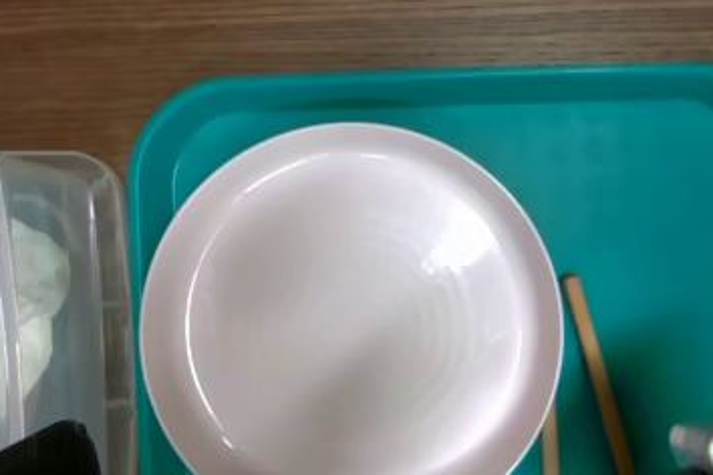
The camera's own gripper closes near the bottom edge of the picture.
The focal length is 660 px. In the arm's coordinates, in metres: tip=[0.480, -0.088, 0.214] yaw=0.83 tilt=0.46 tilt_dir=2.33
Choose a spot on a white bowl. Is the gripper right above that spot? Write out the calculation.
White bowl: pixel (353, 306)
Where the gripper would land: (393, 299)
Error right in the image ≈ -0.019 m
Error up in the image ≈ -0.004 m
Image right, in the arm's axes = (cos(yaw), sin(yaw)) = (cos(0.83), sin(0.83)) = (0.675, 0.738)
Image up, in the arm's axes = (-sin(yaw), cos(yaw)) = (-0.738, 0.675)
Move = error right × image right + error up × image up = -0.019 × (0.675, 0.738) + (-0.004) × (-0.738, 0.675) = (-0.010, -0.017) m
Goal = tip + move = (0.480, -0.088) + (-0.010, -0.017) = (0.470, -0.105) m
Distance to move = √((-0.010)² + (-0.017)²) = 0.01972 m
Lined up (within 0.02 m)? 0.01972 < 0.02, so yes
